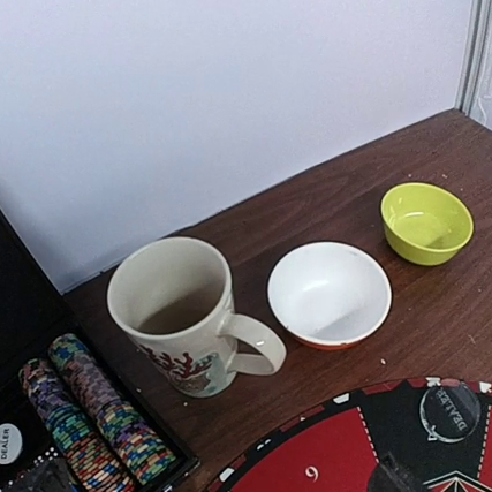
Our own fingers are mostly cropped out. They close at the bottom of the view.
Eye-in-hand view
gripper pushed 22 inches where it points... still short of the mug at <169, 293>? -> No
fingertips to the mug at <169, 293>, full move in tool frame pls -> It's 4.5 centimetres to the left, 6.0 centimetres down and 24.3 centimetres forward in the gripper's frame.
